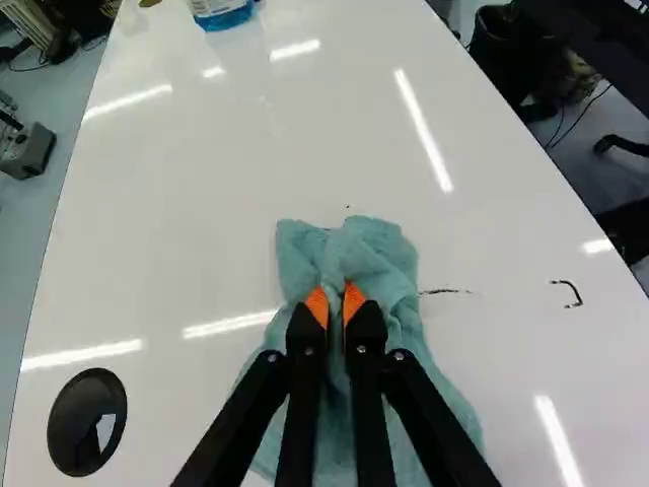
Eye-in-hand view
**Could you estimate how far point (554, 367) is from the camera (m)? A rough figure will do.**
Roughly 0.18m from the viewpoint.

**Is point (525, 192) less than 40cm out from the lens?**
yep

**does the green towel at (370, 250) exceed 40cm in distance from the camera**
nope

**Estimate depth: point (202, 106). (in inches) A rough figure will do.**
I'd say 14in.

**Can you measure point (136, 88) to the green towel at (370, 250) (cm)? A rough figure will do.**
Approximately 49cm.

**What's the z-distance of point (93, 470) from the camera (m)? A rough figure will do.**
Approximately 0.19m.

